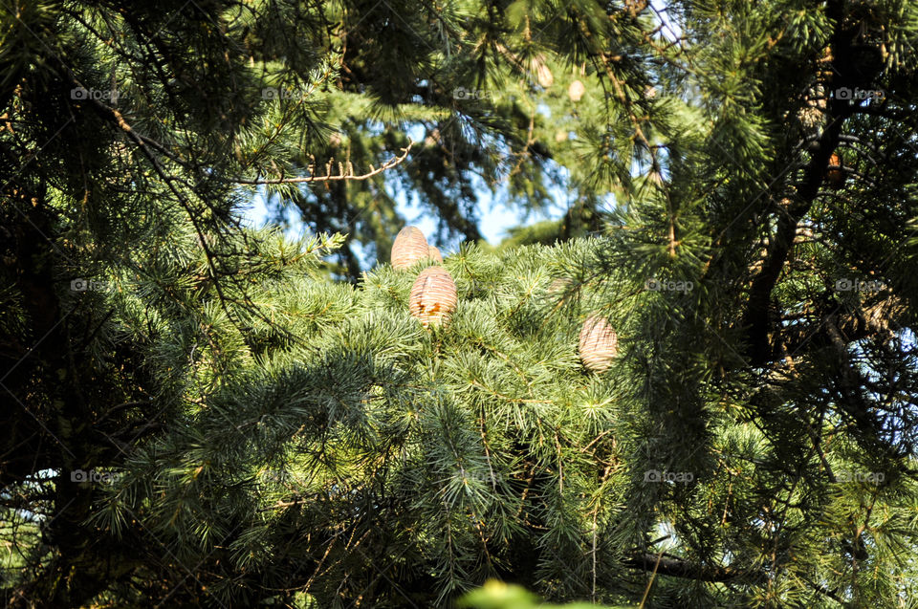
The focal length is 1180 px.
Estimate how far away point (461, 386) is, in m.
1.64
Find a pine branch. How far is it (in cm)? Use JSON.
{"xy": [340, 174], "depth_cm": 163.3}
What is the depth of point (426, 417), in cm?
155.0
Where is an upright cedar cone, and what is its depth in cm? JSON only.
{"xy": [433, 296], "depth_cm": 180.9}
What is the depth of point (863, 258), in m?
1.50
